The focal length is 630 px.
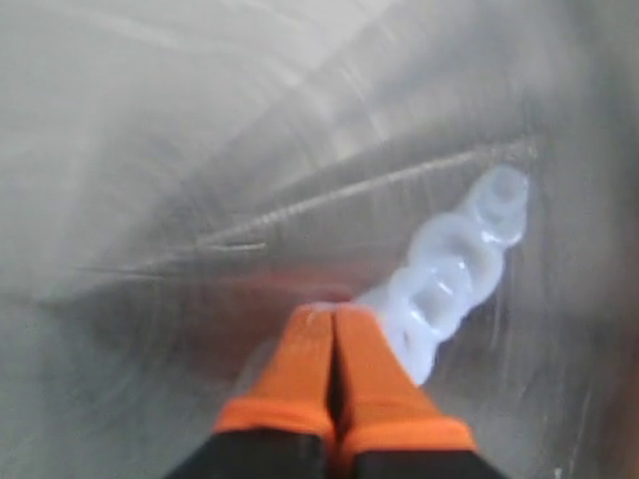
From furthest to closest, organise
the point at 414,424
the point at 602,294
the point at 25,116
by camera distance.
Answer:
the point at 602,294
the point at 25,116
the point at 414,424

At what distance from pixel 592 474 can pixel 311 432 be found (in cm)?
8.4

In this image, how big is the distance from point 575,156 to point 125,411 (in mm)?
99

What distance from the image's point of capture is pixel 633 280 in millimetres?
129

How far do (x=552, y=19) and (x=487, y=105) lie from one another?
0.067ft

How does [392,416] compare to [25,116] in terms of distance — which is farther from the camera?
[25,116]

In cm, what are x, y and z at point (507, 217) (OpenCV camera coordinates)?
(3.8, -0.4, 12.7)

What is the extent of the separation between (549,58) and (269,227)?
0.211 feet

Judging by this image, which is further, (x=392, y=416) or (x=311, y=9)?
(x=311, y=9)

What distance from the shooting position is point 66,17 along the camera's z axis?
108 mm

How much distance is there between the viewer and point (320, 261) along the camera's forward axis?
122 millimetres

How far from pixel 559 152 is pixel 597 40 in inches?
0.89

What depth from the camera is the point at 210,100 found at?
0.11m

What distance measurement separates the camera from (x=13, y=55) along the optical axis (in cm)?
10.8

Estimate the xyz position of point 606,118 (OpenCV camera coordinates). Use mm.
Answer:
(57, -24, 125)

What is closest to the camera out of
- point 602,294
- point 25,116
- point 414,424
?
point 414,424

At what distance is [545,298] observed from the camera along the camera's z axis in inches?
5.12

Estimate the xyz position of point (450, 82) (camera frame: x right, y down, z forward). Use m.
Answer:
(0.026, -0.030, 0.121)

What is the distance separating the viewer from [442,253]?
0.13 meters

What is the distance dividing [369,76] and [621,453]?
0.09 m

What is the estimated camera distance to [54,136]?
11.1 centimetres

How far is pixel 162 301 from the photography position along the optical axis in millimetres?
118
